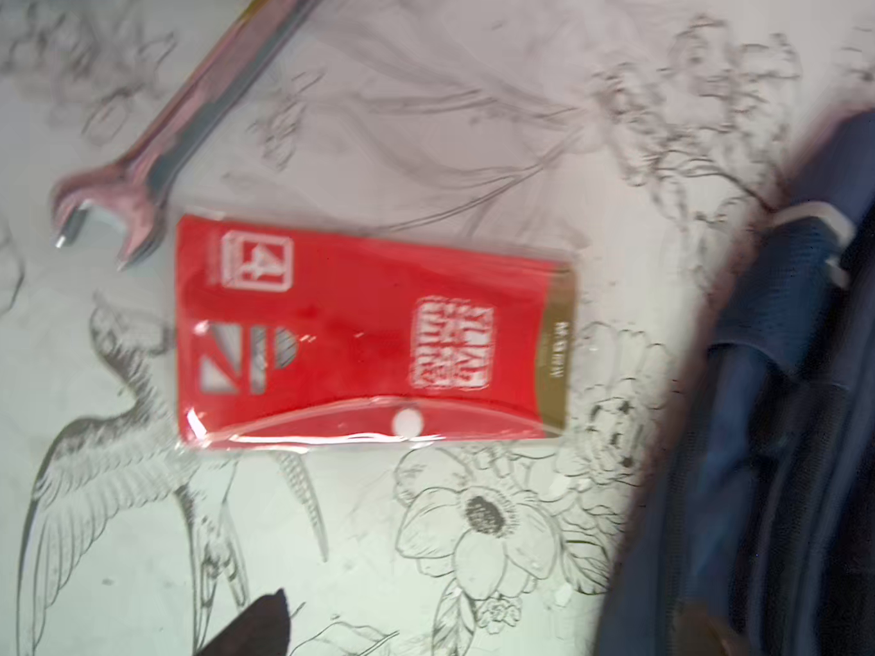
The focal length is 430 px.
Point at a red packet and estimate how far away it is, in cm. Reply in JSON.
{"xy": [341, 338], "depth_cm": 17.0}
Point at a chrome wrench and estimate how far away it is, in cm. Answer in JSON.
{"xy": [127, 188], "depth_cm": 14.6}
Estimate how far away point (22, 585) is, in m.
0.15
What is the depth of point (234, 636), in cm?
8.6
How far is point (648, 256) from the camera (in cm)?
22.7
